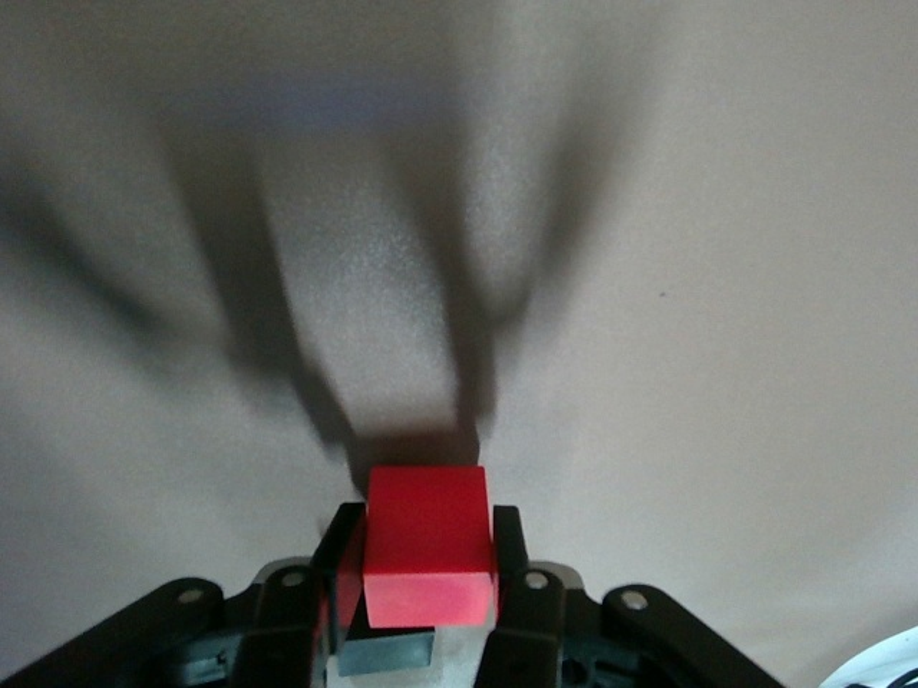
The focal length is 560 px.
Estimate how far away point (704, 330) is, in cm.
14.3
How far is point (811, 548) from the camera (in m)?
0.251
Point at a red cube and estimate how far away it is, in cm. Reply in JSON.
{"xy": [428, 552], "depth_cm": 14.3}
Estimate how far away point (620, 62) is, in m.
0.093
